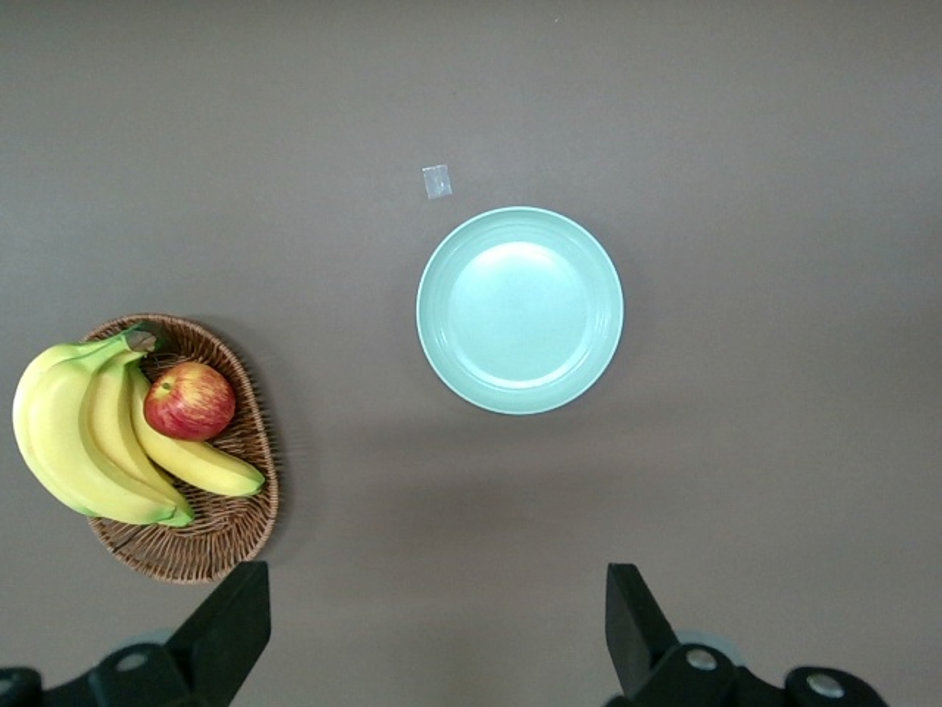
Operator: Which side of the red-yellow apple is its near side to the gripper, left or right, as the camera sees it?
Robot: Right.
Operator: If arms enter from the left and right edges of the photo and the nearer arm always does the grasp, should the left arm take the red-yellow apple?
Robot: Yes.
